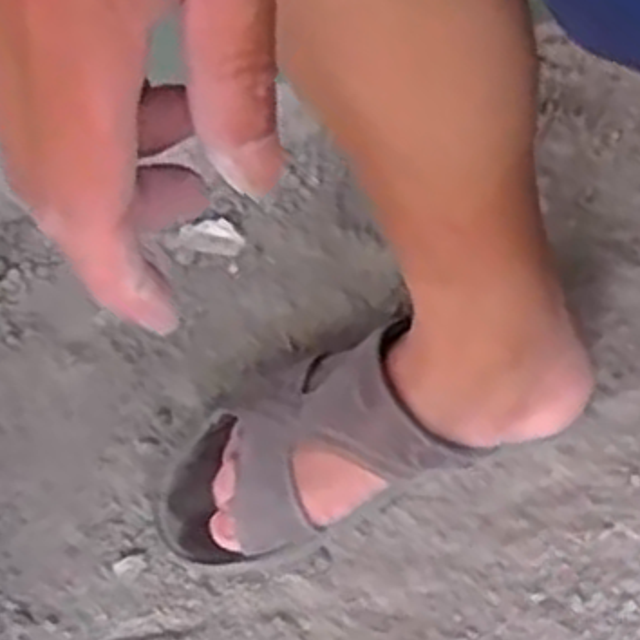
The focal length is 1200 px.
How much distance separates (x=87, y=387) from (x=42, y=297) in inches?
3.35

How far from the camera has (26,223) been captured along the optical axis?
32.91 inches

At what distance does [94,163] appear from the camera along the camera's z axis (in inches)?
10.82

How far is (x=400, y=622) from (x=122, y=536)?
172 mm

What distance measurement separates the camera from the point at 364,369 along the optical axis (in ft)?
2.163

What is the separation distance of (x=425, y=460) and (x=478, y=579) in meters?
0.079

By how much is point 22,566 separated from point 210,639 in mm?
122

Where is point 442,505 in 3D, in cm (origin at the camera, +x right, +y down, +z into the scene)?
(7.1, 10.8, 69.1)

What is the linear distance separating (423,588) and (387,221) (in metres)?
0.233

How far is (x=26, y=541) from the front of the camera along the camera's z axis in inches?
27.84

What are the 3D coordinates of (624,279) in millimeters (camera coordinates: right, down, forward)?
(195, -26, 765)

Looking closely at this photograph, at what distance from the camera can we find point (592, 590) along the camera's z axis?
2.158ft

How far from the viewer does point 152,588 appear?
0.683 meters

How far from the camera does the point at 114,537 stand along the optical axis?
2.312ft

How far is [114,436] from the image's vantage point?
74.2 cm

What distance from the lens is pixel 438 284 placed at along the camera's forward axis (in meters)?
0.581

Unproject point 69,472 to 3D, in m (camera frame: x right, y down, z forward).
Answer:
(-0.151, 0.093, 0.733)

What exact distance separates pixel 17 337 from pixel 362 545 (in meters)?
0.278
